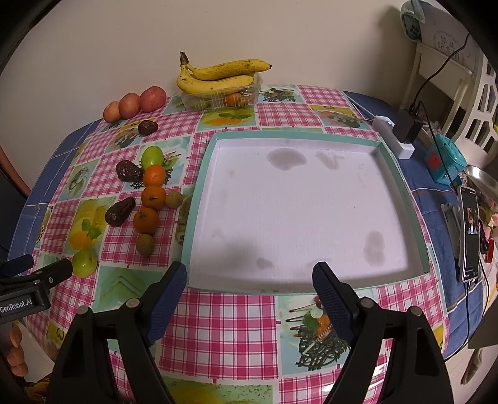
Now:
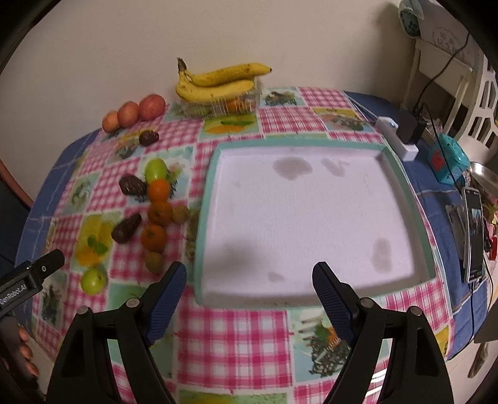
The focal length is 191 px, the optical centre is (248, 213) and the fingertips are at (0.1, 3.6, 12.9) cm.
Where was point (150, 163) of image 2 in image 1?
[147, 150]
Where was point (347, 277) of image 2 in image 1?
[338, 267]
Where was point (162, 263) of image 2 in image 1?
[153, 246]
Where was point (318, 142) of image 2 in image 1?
[313, 136]
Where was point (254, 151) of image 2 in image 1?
[250, 142]
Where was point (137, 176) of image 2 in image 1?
[133, 163]
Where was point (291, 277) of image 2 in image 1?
[281, 264]
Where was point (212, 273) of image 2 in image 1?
[201, 257]
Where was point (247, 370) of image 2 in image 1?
[232, 359]
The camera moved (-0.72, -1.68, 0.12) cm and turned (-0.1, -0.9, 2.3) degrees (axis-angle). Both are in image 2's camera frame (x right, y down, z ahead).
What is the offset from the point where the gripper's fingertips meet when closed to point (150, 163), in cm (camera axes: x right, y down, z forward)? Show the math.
Same point in image 1: (147, 150)
Lens distortion: too large to triangulate
Depth ≈ 26.9 cm
Right of the camera ≈ -15.6 cm
Down from the camera ≈ -7.9 cm
Offset = (right, down, depth) - fingertips = (-15.6, -7.9, 26.9) - (0.1, 3.6, 12.9) = (-15.7, -11.5, 14.0) cm
Between the fingers? no
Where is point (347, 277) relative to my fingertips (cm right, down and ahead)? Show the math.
Same point in image 1: (338, 267)
Lens distortion: too large to triangulate
Depth ≈ 18.7 cm
Right of the camera ≈ 11.3 cm
Down from the camera ≈ 7.3 cm
Offset = (right, down, depth) - fingertips = (11.3, 7.3, 18.7) - (0.1, 3.6, 12.9) = (11.2, 3.7, 5.8) cm
Between the fingers? no
